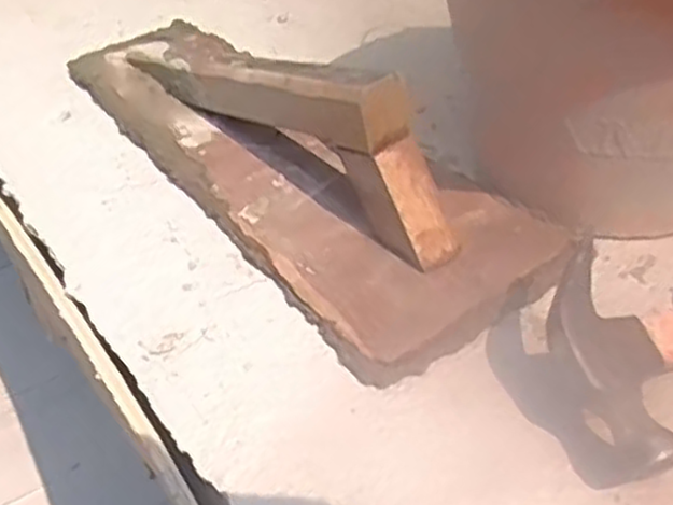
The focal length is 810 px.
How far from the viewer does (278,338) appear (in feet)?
1.37

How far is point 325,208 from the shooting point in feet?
1.59

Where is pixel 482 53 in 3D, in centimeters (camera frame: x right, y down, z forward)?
(7.9, -10.7, 43.9)

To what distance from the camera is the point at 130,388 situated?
1.330 ft

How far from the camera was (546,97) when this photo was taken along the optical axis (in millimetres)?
424

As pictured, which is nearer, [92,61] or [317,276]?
[317,276]

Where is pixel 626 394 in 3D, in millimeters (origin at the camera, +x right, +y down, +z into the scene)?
(118, 58, 330)

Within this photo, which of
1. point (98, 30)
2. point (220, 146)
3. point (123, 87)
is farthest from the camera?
point (98, 30)

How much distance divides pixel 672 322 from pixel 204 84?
0.33 m

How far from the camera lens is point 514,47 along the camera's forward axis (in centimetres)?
41.9

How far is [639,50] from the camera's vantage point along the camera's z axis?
0.37 metres

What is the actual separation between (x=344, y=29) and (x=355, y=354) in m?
0.38

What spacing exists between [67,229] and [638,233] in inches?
13.25

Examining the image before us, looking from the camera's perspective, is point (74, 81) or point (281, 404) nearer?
point (281, 404)

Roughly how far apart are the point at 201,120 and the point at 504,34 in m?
0.23

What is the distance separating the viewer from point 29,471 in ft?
3.93

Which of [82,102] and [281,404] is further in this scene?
[82,102]

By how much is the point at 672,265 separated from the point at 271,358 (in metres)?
0.23

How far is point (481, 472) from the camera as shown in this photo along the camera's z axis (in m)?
0.35

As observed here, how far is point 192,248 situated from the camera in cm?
47.4

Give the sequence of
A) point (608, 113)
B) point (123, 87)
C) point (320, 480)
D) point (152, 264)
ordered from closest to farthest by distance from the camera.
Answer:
point (320, 480) < point (608, 113) < point (152, 264) < point (123, 87)

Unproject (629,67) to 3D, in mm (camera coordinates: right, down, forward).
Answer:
(135, -86, 379)

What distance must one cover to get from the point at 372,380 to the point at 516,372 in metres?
0.07
